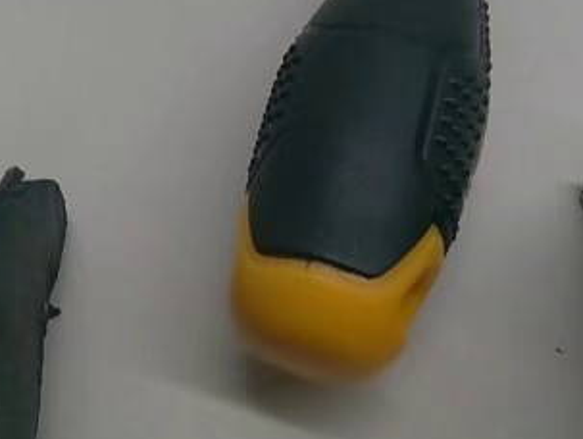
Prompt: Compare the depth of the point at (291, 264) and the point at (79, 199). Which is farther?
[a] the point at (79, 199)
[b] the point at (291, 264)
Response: [a] the point at (79, 199)

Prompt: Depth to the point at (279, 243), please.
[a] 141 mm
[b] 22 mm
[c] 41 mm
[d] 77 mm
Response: [d] 77 mm

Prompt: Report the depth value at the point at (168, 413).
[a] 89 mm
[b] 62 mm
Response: [a] 89 mm

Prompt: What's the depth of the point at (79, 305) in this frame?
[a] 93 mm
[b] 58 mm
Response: [a] 93 mm

